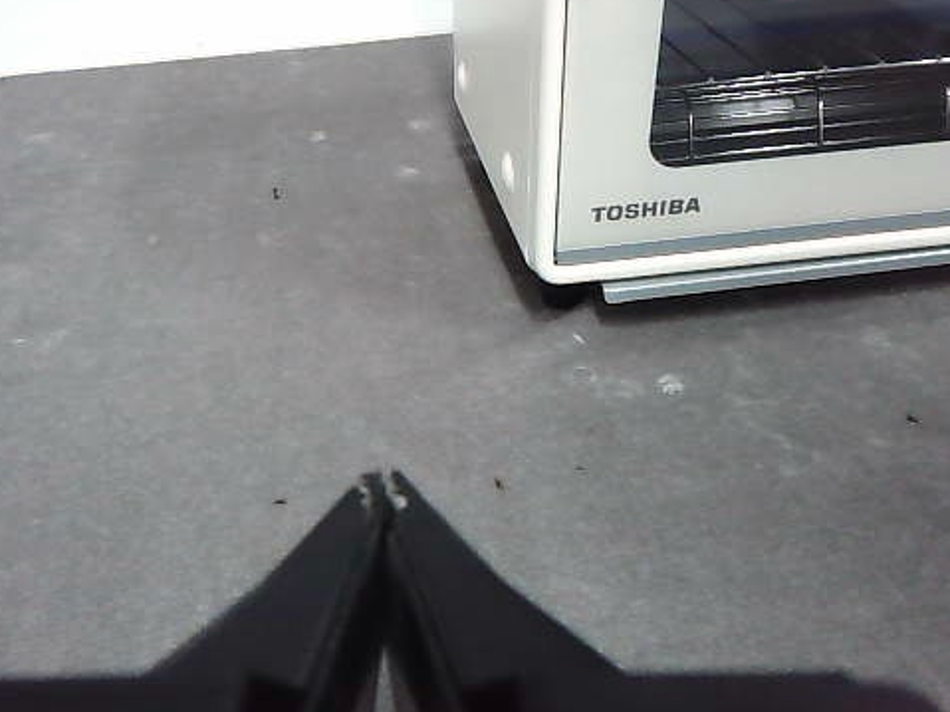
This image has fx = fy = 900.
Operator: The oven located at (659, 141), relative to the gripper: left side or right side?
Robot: right
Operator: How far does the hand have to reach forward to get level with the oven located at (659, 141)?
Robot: approx. 22.5 centimetres
